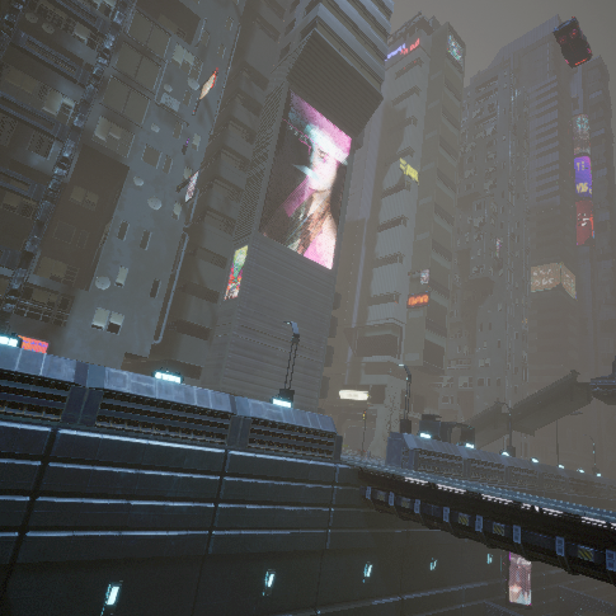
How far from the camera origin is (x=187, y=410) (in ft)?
50.0

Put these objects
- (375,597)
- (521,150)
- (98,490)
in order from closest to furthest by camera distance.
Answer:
1. (98,490)
2. (375,597)
3. (521,150)

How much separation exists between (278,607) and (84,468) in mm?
10027

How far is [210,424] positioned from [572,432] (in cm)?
8618

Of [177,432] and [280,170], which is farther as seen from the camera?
[280,170]

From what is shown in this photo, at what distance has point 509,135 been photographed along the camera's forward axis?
248 ft

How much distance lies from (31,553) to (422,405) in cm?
5249

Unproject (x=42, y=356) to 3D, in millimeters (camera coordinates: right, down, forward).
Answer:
(-8486, 1551, 12695)

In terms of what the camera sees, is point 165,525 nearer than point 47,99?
Yes

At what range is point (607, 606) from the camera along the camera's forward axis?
3035 cm

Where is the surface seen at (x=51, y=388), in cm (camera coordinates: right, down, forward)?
(-800, 250, 1238)

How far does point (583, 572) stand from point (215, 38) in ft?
131

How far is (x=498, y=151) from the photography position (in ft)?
250

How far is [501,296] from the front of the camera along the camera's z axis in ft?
219

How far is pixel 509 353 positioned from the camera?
210 ft

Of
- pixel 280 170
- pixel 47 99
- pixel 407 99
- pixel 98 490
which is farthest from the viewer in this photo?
pixel 407 99

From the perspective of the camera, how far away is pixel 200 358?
30261 millimetres

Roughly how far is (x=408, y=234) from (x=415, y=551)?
46.0m

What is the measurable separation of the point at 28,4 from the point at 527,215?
76939mm

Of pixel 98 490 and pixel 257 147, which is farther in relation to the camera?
pixel 257 147

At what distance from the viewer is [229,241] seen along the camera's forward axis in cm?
3332

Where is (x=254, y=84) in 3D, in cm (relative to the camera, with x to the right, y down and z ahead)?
(-492, -2038, 3737)

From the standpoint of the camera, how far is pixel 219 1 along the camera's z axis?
112ft
